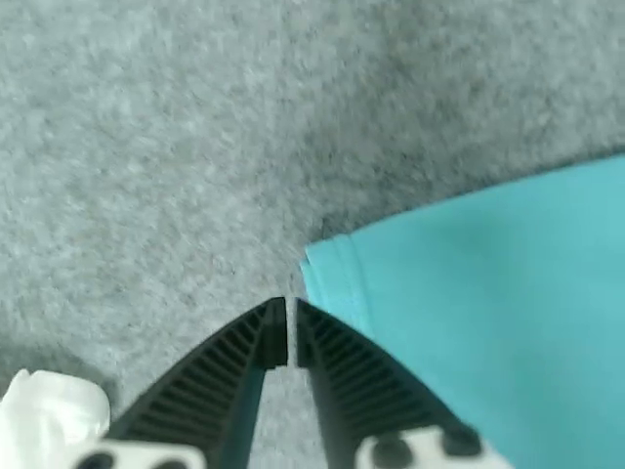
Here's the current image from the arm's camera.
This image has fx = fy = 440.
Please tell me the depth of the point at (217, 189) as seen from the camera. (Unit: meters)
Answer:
0.195 meters
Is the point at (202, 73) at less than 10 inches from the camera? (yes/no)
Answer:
yes
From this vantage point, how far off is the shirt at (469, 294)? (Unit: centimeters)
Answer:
18.0 centimeters
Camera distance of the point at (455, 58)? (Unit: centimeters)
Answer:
18.1 centimeters
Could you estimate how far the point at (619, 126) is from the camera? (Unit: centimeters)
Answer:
17.5 centimeters
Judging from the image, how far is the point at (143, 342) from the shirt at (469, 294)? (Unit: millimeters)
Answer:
144 millimeters
